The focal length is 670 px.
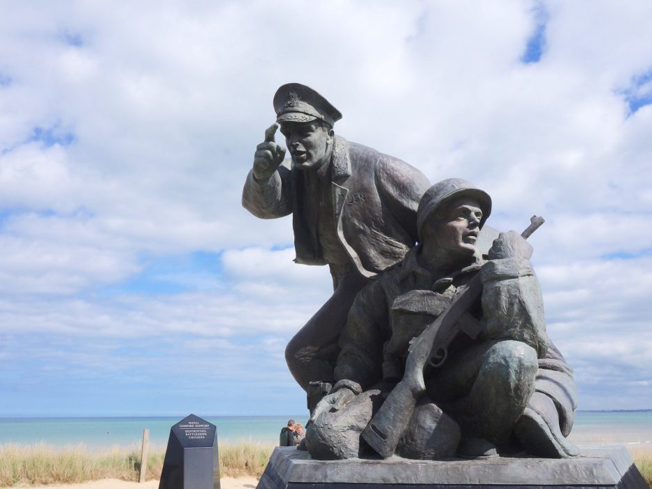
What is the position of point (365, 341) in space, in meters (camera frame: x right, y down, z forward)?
(0.20, 0.50, 3.42)

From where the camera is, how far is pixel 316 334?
386 cm

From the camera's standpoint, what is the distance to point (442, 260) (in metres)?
3.19

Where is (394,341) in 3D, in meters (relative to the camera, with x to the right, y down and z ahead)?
(0.33, 0.46, 3.17)

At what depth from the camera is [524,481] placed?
95.6 inches

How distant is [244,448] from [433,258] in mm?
11407

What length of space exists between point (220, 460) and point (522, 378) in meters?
11.5

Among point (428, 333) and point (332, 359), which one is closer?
point (428, 333)

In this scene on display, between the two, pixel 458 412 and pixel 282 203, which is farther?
pixel 282 203

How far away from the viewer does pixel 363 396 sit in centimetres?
293

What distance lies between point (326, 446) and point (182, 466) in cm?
515

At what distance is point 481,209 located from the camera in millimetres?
3240

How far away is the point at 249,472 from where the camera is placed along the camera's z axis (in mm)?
12993

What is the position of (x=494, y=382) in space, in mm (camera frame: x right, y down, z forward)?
(663, 543, 2621)

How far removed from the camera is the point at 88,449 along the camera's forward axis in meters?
13.9

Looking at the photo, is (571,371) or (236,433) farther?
(236,433)

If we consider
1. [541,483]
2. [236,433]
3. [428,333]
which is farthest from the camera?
[236,433]

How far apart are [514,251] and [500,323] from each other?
0.40m

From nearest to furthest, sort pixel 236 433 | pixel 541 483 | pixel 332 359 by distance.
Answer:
pixel 541 483
pixel 332 359
pixel 236 433

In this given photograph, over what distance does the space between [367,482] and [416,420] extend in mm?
342

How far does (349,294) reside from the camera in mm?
3904

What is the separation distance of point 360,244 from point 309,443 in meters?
1.39

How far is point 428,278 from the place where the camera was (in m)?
3.18
